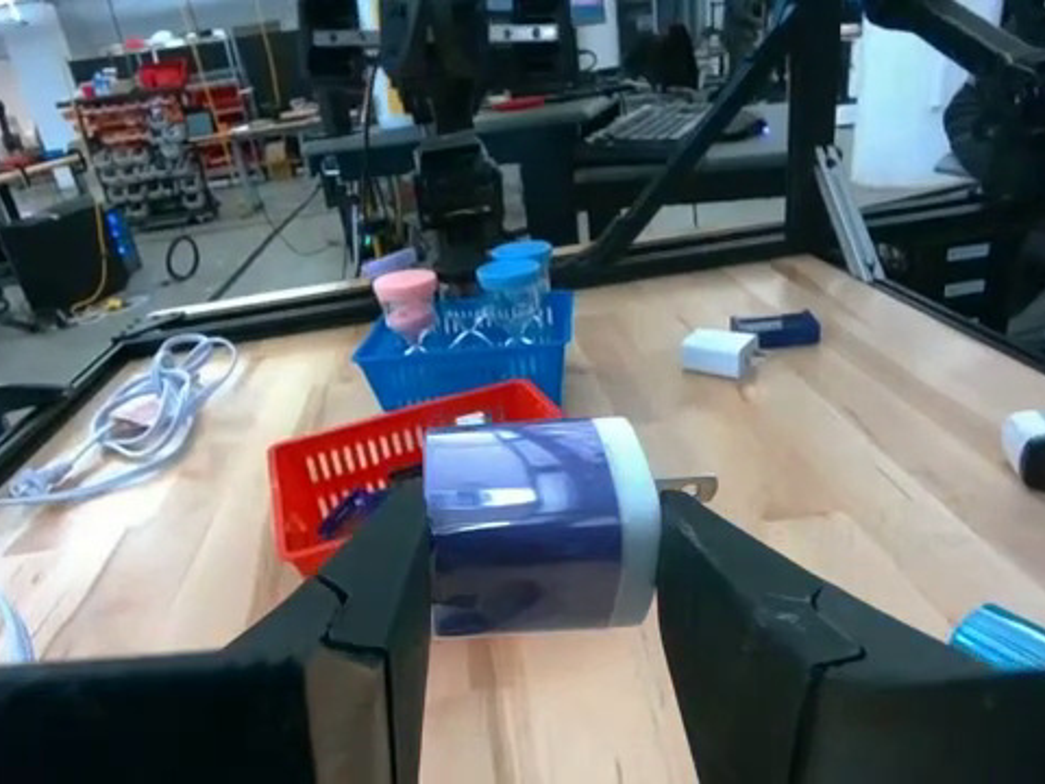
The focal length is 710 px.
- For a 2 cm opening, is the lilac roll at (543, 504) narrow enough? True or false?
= False
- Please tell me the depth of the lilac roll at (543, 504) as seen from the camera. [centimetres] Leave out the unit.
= 9.8
